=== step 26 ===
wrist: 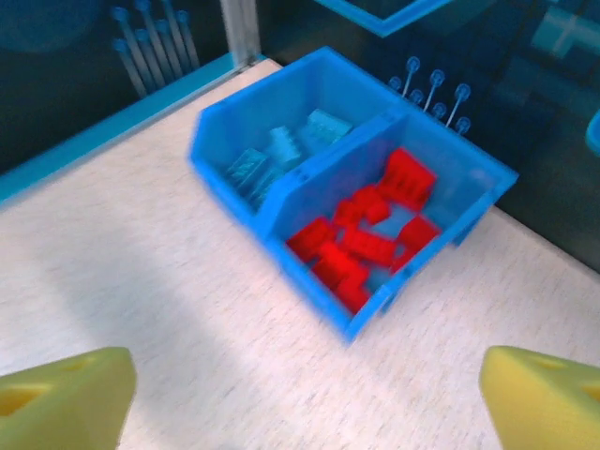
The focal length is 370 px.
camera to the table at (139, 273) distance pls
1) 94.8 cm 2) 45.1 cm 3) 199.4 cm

2

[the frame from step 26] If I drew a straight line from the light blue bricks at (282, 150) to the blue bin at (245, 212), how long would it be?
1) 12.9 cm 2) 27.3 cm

1

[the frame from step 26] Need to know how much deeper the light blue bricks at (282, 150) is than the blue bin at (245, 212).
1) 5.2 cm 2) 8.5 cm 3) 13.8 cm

2

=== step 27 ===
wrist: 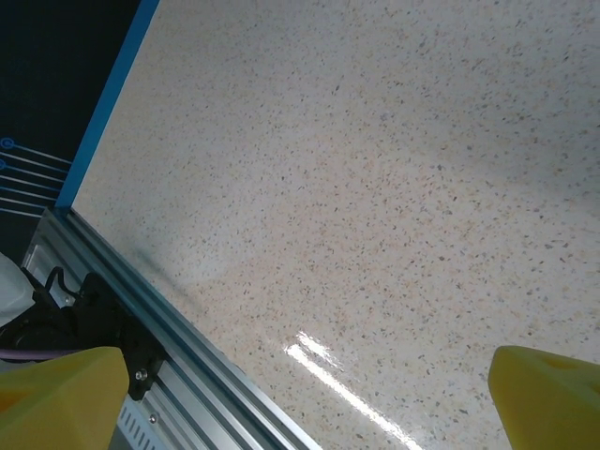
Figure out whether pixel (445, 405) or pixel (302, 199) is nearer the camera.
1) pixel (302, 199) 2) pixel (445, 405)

2

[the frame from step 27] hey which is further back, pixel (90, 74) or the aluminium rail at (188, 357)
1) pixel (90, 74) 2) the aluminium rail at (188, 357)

1

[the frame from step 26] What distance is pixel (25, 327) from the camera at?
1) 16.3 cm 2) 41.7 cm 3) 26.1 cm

2

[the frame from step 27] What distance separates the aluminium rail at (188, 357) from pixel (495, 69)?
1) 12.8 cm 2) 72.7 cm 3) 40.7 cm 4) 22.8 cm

3

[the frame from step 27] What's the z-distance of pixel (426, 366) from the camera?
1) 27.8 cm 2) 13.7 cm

1

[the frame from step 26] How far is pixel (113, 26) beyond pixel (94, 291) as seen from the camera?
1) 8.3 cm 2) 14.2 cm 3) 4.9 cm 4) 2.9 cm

1

